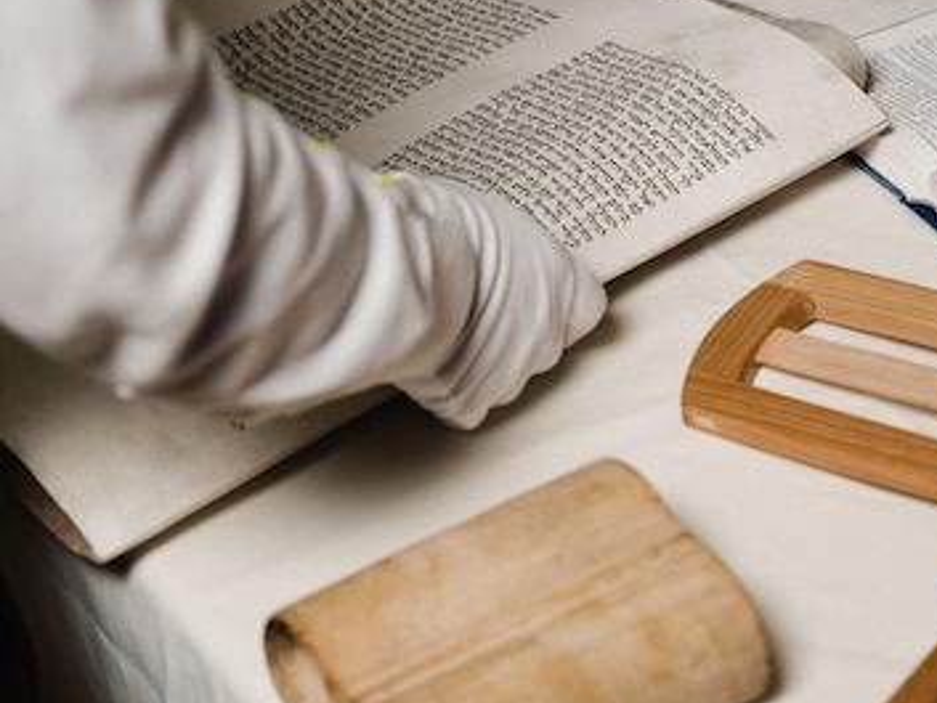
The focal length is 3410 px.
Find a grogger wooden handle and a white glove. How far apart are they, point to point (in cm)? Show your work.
Grogger wooden handle: at (933, 701), depth ≈ 123.9 cm
White glove: at (495, 303), depth ≈ 135.6 cm
Offset in the image plane ≈ 21.9 cm
Depth offset = 135.6 - 123.9 = 11.7 cm
Total distance = sqrt(offset in the image plane^2 + depth offset^2) = sqrt(21.9^2 + 11.7^2) = 24.8 cm
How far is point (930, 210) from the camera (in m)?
1.558
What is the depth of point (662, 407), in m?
1.433
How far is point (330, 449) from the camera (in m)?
1.419
